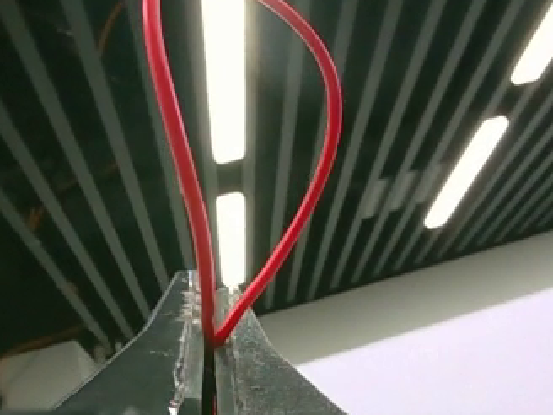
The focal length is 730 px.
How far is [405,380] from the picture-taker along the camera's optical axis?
0.80 meters

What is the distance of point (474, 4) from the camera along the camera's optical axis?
2243mm

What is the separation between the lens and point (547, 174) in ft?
12.22

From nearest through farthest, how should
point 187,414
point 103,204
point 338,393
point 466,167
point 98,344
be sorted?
1. point 187,414
2. point 338,393
3. point 103,204
4. point 466,167
5. point 98,344

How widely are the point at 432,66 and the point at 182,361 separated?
8.401 feet

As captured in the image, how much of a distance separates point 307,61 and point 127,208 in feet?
3.08

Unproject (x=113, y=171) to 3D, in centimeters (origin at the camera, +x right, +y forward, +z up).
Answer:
(-56.1, 245.9, 12.4)

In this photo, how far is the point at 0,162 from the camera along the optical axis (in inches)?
88.09

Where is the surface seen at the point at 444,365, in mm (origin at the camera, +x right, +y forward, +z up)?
(179, 807, -171)

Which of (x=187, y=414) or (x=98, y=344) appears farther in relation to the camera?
(x=98, y=344)

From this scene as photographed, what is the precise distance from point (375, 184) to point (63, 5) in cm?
184.4

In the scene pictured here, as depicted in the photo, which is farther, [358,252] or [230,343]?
[358,252]

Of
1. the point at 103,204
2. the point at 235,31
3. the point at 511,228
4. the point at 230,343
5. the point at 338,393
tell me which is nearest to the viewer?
the point at 230,343

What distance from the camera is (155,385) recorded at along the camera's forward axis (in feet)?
0.29

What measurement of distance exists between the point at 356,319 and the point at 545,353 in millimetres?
3289

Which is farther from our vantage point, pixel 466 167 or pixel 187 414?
pixel 466 167

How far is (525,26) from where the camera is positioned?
2.51 metres

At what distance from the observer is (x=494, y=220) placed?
398.0 centimetres

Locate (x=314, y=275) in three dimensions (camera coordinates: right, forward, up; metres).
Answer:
(0.188, 3.857, -0.358)

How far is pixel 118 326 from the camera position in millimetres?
3714

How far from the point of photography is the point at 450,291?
4144mm

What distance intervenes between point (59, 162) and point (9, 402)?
177.0 cm

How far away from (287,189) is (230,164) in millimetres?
404
